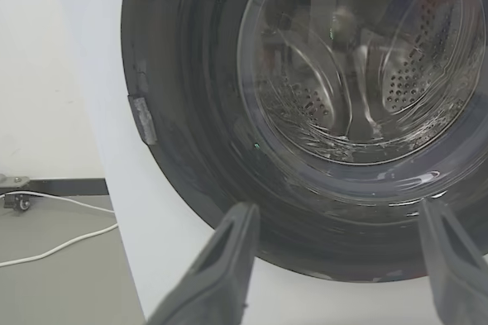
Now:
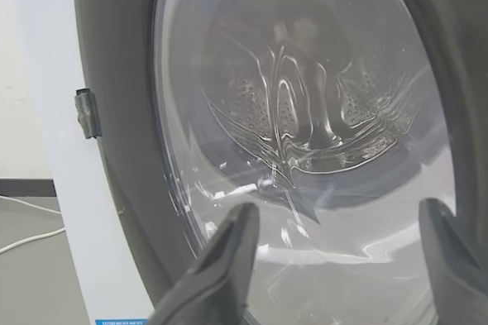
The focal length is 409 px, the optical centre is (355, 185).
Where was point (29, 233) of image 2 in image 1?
[83, 231]
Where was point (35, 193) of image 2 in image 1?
[87, 192]
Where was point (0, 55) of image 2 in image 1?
[46, 59]
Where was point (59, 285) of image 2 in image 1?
[112, 282]
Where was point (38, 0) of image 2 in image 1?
out of view
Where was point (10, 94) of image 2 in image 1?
[57, 97]
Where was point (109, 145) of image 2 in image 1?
[160, 144]
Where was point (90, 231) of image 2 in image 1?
[143, 231]
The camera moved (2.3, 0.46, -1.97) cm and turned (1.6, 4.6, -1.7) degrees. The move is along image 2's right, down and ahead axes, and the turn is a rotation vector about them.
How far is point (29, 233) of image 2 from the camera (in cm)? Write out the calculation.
Match in image 1: (83, 231)
Lens distortion: too large to triangulate
Depth by eye ≈ 92.0 cm
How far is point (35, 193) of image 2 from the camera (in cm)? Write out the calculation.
Match in image 1: (87, 192)
Lens distortion: too large to triangulate
Depth by eye ≈ 104.8 cm
